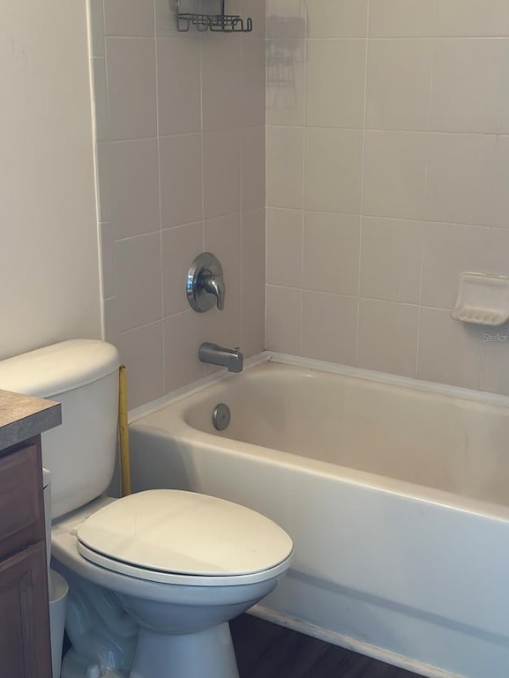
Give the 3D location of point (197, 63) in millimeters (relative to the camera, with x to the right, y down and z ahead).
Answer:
(-155, -748, 2491)

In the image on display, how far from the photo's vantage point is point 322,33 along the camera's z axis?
2661mm

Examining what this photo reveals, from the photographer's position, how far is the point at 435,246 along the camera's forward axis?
2.60 metres

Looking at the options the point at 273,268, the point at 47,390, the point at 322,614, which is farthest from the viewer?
the point at 273,268

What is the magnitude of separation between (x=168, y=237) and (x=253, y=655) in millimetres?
1100

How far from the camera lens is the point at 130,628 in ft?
7.08

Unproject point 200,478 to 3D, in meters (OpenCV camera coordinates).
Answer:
(-0.14, 0.36, 2.36)

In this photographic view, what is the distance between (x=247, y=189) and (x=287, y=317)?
1.41 ft

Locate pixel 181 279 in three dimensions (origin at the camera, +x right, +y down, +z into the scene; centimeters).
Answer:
(-21, -17, 257)

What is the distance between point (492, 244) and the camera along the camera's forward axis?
98.7 inches

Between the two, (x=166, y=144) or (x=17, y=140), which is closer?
(x=17, y=140)

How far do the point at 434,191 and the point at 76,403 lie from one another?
119 cm

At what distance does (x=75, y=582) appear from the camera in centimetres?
215

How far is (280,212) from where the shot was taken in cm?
286

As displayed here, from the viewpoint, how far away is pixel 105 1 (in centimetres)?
217

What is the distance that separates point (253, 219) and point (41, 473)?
4.78ft

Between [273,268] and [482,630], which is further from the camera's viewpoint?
[273,268]

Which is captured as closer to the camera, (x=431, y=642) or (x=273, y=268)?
(x=431, y=642)

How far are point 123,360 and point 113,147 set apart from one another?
55cm

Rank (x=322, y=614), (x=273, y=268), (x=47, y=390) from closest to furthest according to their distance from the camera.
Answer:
(x=47, y=390)
(x=322, y=614)
(x=273, y=268)

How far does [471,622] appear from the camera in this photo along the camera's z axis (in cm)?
207

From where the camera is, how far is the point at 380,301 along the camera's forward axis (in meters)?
2.73

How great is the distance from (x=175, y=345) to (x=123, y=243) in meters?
0.38
